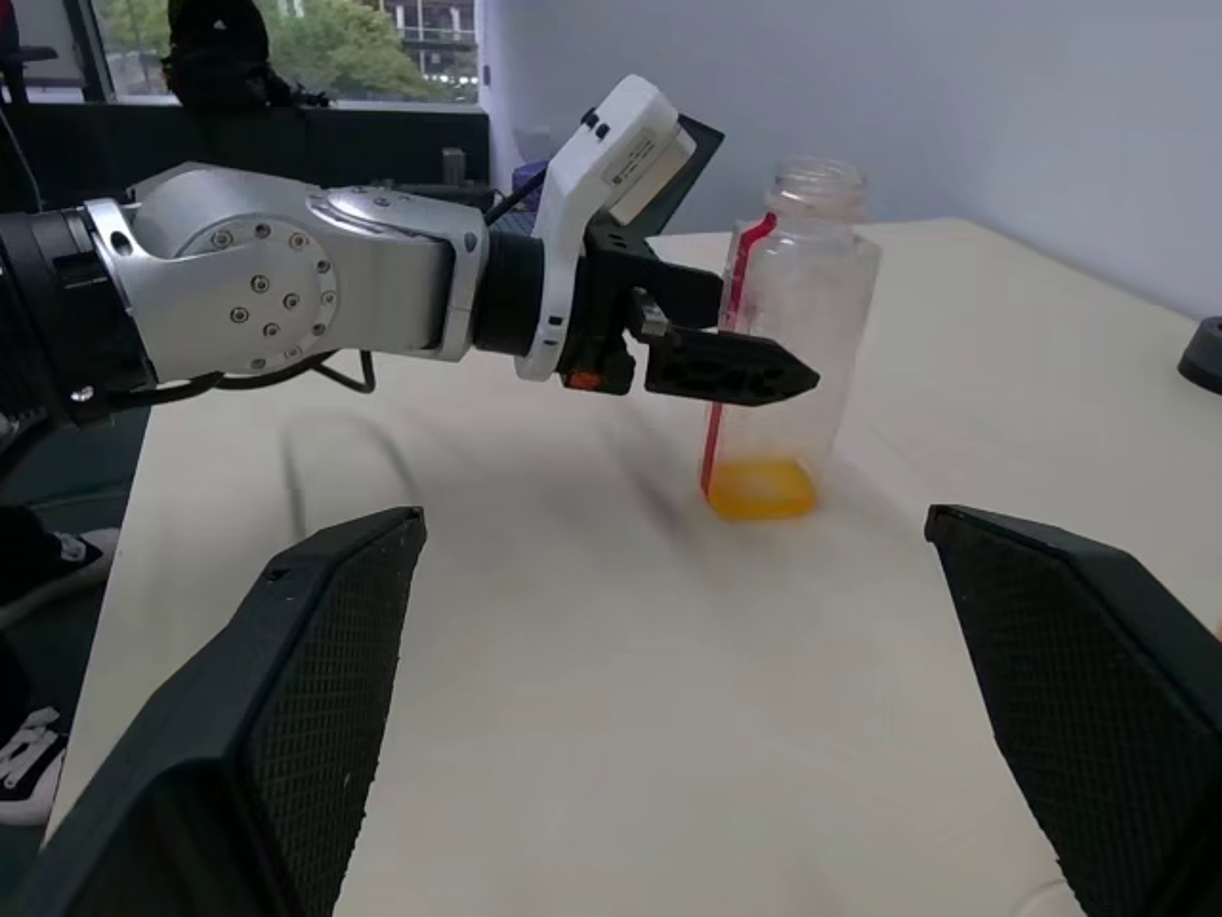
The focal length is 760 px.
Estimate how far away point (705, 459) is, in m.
0.381
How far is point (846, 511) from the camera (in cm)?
37.0
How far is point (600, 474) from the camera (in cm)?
38.2
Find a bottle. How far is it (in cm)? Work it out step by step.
Position in the image: (799, 272)
Endpoints: (748, 519), (825, 160)
Size in the image = √((825 − 748)² + (519 − 160)²) = 367 px
Real size ≈ 16.4 cm
Depth = focal length × real size / size in the image = 760 × 16.4 / 367 = 34.0 cm
